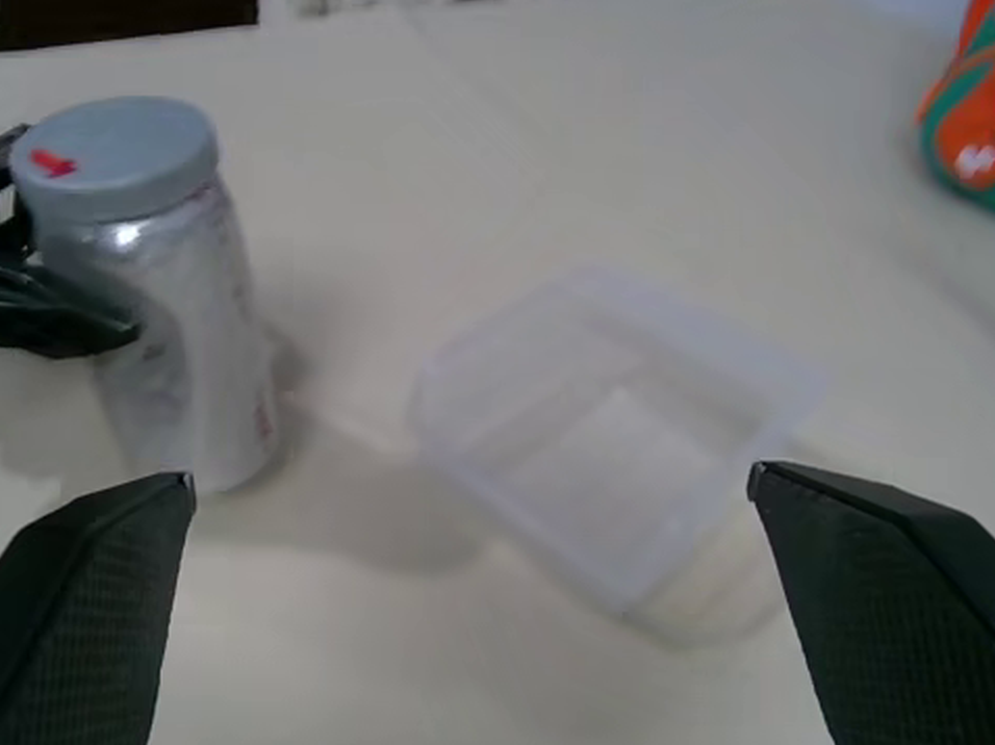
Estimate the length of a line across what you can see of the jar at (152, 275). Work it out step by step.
Actual size ≈ 12.5 cm
Edge pixels: (97, 103), (222, 489)
Size in the image = √((222 − 97)² + (489 − 103)²) = 406 px
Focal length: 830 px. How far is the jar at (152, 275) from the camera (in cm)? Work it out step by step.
Depth = focal length × actual size ÷ size in the image = 830 × 12.5 ÷ 406 = 25.6 cm
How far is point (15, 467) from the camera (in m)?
0.303
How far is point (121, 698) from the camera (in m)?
0.078
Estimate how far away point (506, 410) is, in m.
0.325
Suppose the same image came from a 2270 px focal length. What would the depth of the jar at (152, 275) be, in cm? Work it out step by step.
Depth = focal length × actual size ÷ size in the image = 2270 × 12.5 ÷ 406 = 69.9 cm
